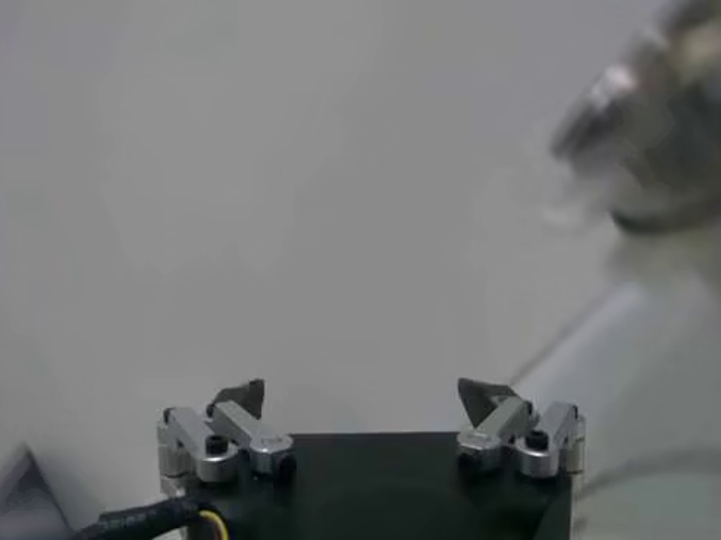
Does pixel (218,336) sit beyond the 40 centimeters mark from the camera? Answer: Yes.
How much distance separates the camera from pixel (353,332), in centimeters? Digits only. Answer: 66.4
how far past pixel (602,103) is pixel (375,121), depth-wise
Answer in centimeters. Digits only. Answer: 21.9
